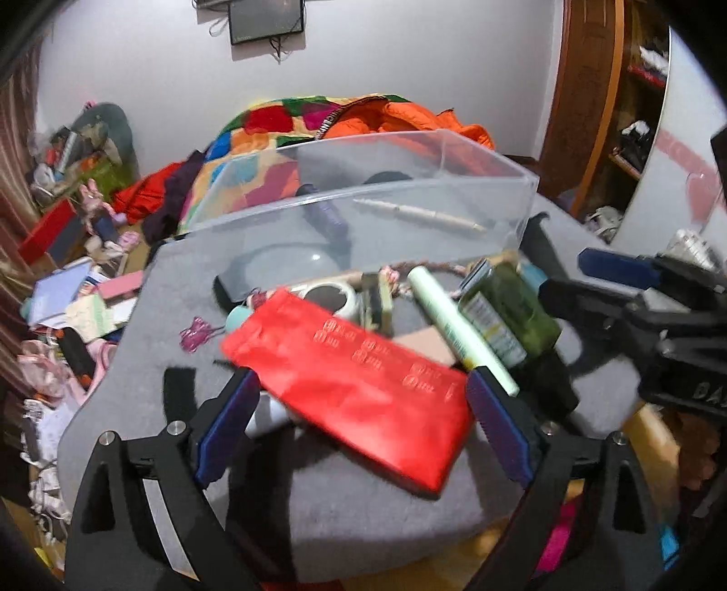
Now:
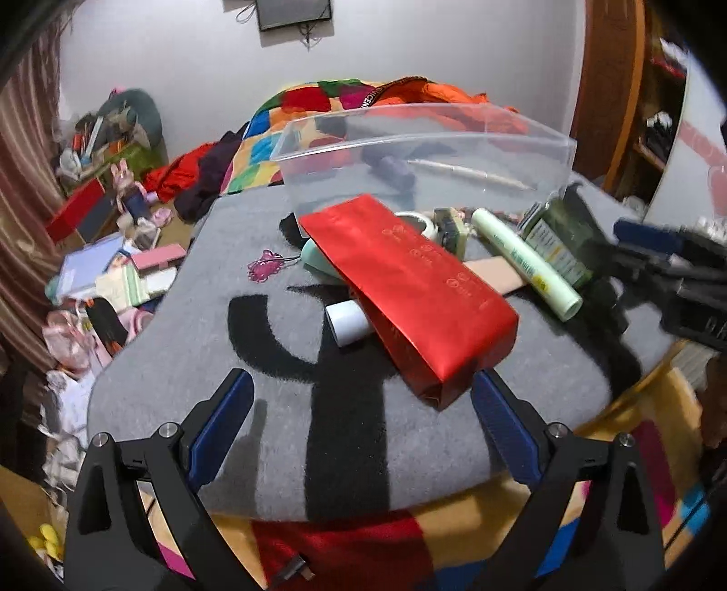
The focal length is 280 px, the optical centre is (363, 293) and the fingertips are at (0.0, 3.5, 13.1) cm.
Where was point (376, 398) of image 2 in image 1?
[283, 494]
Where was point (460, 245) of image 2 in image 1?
[384, 321]
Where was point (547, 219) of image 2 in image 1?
[487, 290]
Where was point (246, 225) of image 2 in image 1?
[186, 279]
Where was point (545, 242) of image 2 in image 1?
[482, 317]
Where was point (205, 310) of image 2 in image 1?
[144, 378]
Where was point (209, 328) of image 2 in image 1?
[148, 398]
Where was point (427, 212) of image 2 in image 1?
[353, 275]
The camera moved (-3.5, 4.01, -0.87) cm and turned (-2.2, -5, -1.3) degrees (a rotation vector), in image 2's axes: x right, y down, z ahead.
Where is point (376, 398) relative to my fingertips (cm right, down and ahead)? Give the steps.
In image 1: (283, 494)
Lens distortion: too large to triangulate
Estimated depth ≈ 11.7 cm
Right of the camera ≈ 0.6 cm
Down from the camera ≈ 4.6 cm
From the fingertips = (right, down, depth) - fingertips = (0.6, 4.6, 11.7) - (0.0, 3.5, 13.1) = (0.6, 1.1, -1.4) cm
Would the fingertips close on that exact spot? yes
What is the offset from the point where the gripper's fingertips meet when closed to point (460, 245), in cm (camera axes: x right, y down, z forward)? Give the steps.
In image 1: (384, 321)
Lens distortion: small
Without the rotation = (384, 321) rotated by (2.2, 5, 1.3) degrees = (408, 311)
Shift in y = 311 - 245 = 66 px
Pixels from centre = 311 - 293 = 18 px
Depth = (focal length · move down - pixels from centre · move ahead) / shift = (280 · 4.01 - 18 · (-0.87)) / 66 = (1122.8 - (-15.66)) / 66 = 1138.46 / 66 = 17.2 cm
Right of the camera ≈ 6.3 cm
Down from the camera ≈ -3.2 cm
From the fingertips = (right, down, depth) - fingertips = (6.3, -3.2, 17.2) - (0.0, 3.5, 13.1) = (6.3, -6.7, 4.1) cm
Would the fingertips close on that exact spot? no
